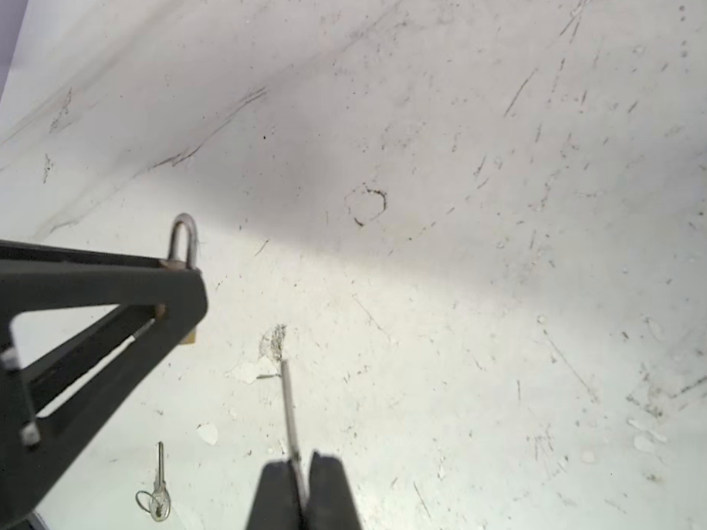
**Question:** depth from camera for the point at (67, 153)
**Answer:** Estimated at 44.9 centimeters.

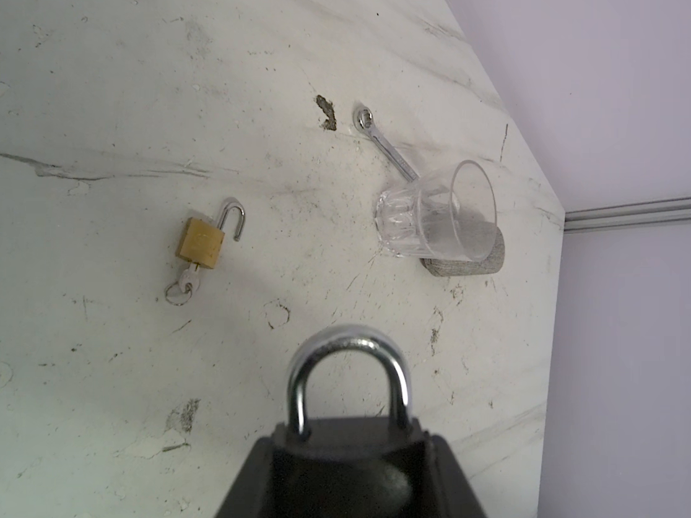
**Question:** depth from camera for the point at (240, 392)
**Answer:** Estimated at 29.6 centimeters.

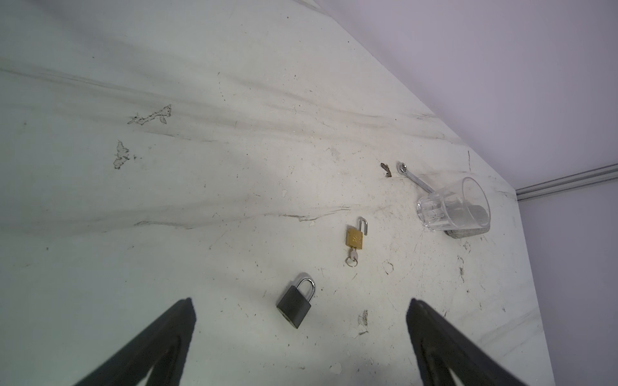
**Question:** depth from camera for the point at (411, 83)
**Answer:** Estimated at 56.8 centimeters.

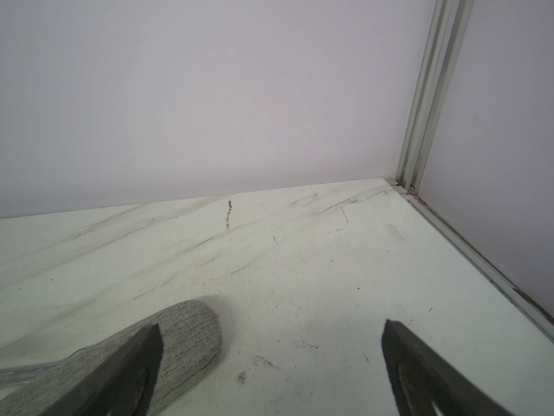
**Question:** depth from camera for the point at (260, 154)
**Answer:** Estimated at 40.0 centimeters.

